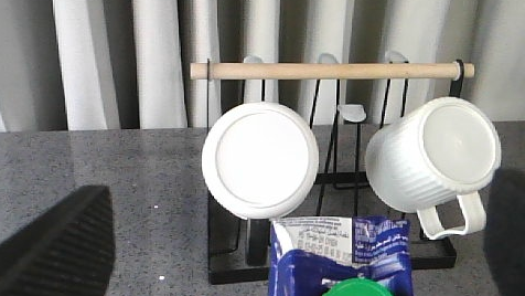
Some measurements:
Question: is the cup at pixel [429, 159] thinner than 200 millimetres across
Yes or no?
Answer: Yes.

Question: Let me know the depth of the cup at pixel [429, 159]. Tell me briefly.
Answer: Looks like 407 millimetres.

